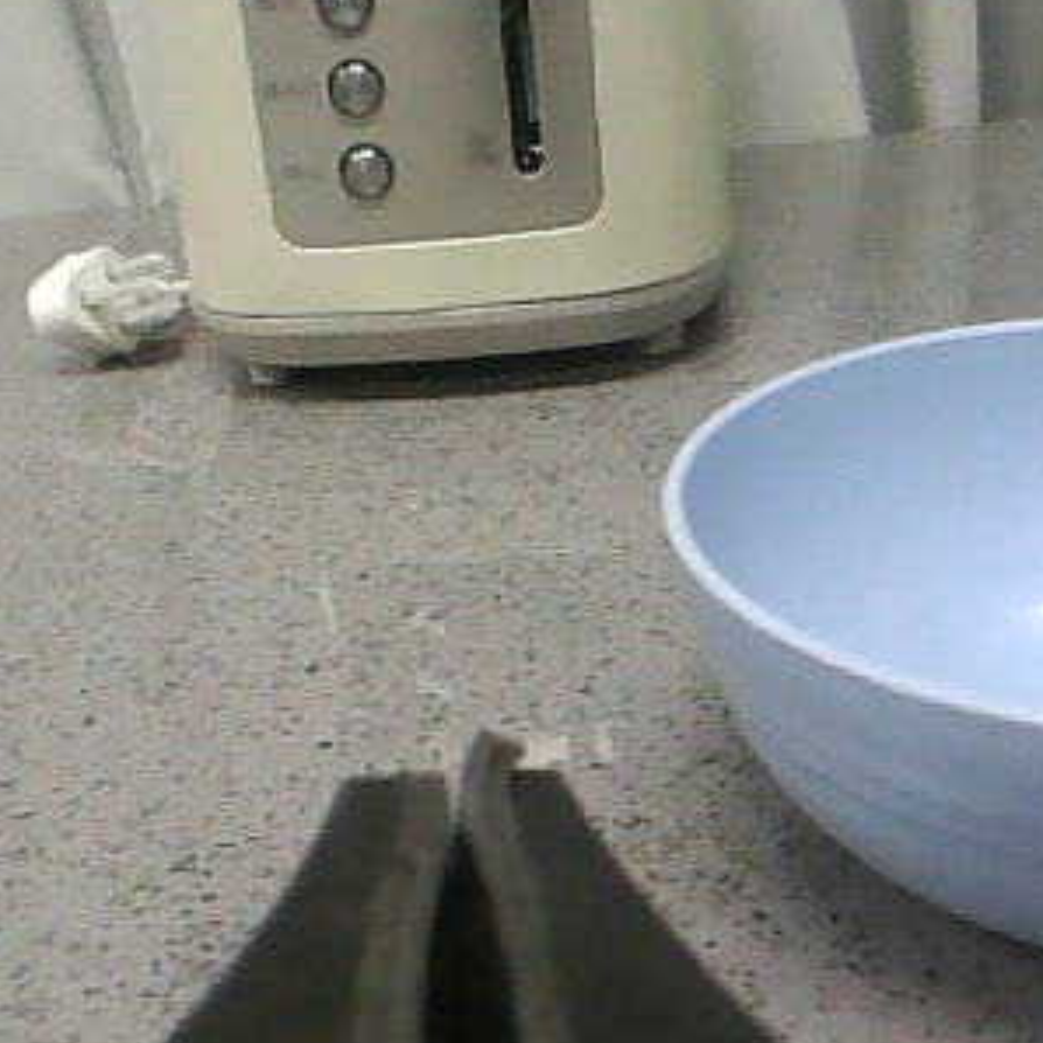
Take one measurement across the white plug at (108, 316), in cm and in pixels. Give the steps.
Actual size ≈ 3.1 cm
Edge pixels: (108, 250), (108, 355)
Size in pixels = 355 − 250 = 105 px
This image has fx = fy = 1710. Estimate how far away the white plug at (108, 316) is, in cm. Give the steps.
Distance from the camera = focal length × actual size ÷ size in pixels = 1710 × 3.1 ÷ 105 = 50.5 cm
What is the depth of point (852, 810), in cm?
21.8
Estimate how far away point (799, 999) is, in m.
0.235
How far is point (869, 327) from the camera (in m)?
0.469
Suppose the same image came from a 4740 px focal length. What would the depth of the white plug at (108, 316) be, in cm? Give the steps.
Distance from the camera = focal length × actual size ÷ size in pixels = 4740 × 3.1 ÷ 105 = 139.9 cm
